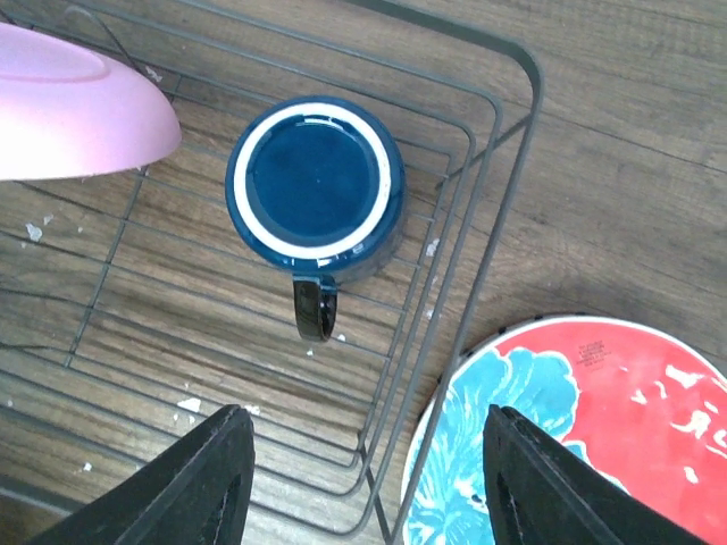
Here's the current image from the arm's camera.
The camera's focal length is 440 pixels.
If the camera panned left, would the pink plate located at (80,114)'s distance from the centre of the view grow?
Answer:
no
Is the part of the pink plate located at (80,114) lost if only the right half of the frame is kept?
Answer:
yes
